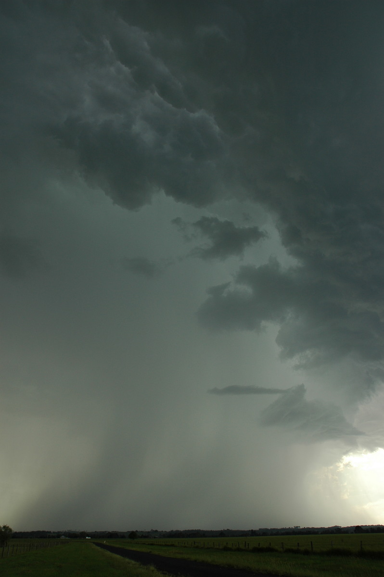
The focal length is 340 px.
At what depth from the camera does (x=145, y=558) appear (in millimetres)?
47906

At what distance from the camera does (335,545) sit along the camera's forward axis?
6056cm

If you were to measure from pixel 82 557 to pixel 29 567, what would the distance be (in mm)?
19646

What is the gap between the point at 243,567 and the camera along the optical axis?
32375mm

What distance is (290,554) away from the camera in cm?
4800

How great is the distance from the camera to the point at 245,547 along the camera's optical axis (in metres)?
61.7

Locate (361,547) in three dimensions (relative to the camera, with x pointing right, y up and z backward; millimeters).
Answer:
(19791, -30319, -40062)

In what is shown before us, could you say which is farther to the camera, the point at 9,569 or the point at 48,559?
the point at 48,559

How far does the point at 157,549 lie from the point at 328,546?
129 ft

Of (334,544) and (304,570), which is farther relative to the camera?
(334,544)

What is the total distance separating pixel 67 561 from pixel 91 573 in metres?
16.8

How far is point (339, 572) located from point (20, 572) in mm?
27194

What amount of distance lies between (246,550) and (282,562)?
87.9 feet

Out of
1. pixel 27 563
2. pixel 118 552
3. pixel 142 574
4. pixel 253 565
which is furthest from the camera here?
pixel 118 552

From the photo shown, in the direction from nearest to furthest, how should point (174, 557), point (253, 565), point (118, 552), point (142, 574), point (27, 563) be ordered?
point (142, 574), point (253, 565), point (27, 563), point (174, 557), point (118, 552)

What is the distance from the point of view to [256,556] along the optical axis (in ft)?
149

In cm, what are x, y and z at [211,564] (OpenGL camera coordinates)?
(209, -3028, -3756)

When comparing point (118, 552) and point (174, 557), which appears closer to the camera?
point (174, 557)

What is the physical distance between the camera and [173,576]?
25422mm

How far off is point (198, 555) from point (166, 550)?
27483 mm

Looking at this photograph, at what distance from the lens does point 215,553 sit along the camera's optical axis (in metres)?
54.3

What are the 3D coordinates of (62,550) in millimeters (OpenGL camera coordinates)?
(-26320, -53473, -69750)

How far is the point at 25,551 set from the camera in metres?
68.6
